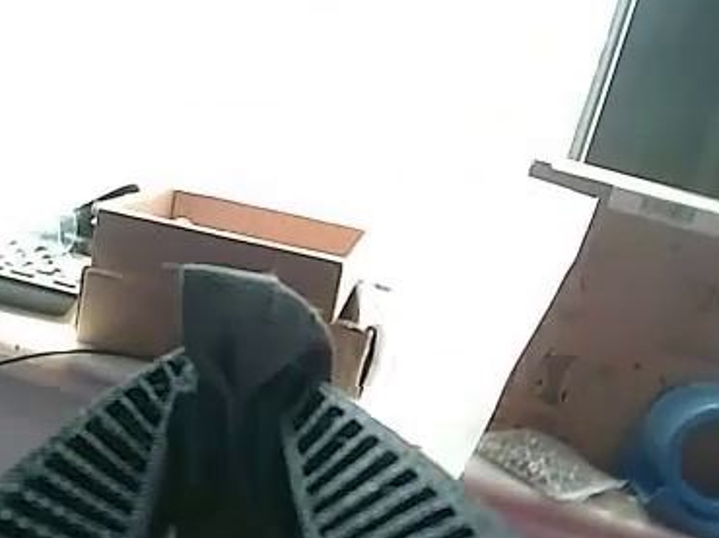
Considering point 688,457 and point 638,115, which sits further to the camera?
point 638,115

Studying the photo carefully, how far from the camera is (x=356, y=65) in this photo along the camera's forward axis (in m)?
0.919

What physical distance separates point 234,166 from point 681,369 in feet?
1.611

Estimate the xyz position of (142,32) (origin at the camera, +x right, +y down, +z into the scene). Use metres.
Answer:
(-0.230, -0.252, 0.911)

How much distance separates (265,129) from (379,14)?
16.8 cm

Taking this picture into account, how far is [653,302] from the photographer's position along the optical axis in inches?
25.49

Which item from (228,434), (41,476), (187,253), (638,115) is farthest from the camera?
(638,115)

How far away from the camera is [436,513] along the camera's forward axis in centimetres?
9.9

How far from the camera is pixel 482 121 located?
0.929 m

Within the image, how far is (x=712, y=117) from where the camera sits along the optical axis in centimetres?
86.3

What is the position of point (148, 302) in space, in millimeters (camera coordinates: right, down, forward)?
(-136, 22, 563)

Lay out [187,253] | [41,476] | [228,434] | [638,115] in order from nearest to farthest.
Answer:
[41,476]
[228,434]
[187,253]
[638,115]

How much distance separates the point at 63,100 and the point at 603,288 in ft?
1.957

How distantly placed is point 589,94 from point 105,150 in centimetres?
50.8

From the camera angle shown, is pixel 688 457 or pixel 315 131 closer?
pixel 688 457

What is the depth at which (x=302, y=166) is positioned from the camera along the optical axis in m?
0.937

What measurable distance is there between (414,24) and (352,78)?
84mm

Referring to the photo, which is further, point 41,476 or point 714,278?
point 714,278

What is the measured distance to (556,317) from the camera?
648 millimetres

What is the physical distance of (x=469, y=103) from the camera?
92.6 centimetres

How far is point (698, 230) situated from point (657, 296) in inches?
2.10

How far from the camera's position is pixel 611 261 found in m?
0.643

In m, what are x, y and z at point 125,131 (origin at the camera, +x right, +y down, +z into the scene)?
(-0.252, -0.149, 0.929)
